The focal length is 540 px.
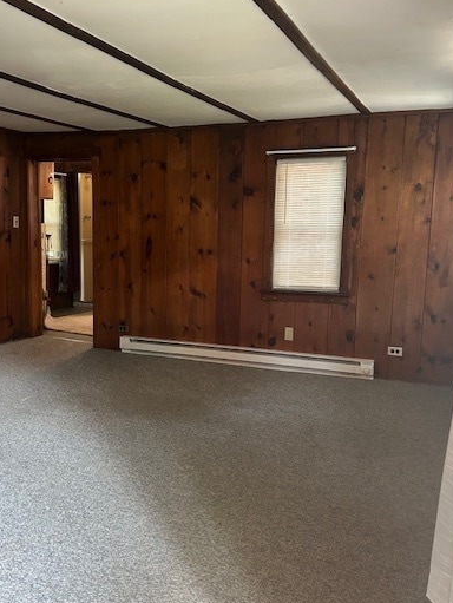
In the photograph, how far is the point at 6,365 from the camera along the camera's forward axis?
482 cm

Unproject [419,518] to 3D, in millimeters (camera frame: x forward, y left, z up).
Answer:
(2418, -857, -965)

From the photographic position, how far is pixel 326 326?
186 inches

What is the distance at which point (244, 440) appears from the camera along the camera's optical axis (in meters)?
3.27

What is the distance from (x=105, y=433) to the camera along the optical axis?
331cm

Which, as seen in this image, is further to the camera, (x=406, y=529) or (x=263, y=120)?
(x=263, y=120)

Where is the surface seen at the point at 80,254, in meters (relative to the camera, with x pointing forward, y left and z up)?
(8.21, 2.20, 0.71)

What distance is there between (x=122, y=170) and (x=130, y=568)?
13.2 feet

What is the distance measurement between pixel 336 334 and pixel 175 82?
2.45 metres

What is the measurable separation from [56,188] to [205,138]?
368 centimetres

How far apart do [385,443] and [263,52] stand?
2.31 metres

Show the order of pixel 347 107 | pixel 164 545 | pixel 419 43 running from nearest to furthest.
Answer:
pixel 164 545, pixel 419 43, pixel 347 107

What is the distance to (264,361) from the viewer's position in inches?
191

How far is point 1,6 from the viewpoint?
2252 millimetres

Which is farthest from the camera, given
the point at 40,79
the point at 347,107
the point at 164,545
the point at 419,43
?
the point at 347,107

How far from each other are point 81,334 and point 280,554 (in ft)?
14.7

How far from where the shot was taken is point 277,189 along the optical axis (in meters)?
4.74

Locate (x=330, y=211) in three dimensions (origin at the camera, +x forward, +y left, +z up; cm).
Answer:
(459, -88, 75)

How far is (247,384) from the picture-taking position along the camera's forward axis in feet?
14.5

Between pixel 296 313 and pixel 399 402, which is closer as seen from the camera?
pixel 399 402

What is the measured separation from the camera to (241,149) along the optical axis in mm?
4840

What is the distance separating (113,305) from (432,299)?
2982mm

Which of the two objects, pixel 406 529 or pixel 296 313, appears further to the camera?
pixel 296 313
